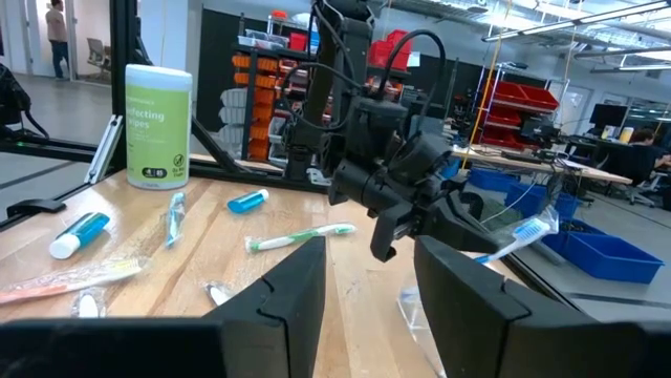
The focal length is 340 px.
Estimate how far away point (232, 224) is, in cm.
54.7
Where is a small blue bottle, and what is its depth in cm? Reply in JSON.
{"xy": [250, 201], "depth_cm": 60.7}
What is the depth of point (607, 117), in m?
4.46
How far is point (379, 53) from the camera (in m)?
2.35
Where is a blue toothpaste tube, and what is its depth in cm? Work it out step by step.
Location: (80, 234)
Opposite edges: (52, 256), (104, 215)
Size in pixels = √((104 - 52)² + (256 - 215)²) = 66 px
Physical size ≈ 8.4 cm
Depth = focal length · physical size / size in pixels = 340 · 8.4 / 66 = 43.3 cm
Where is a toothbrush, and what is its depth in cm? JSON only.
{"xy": [535, 227], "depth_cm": 32.0}
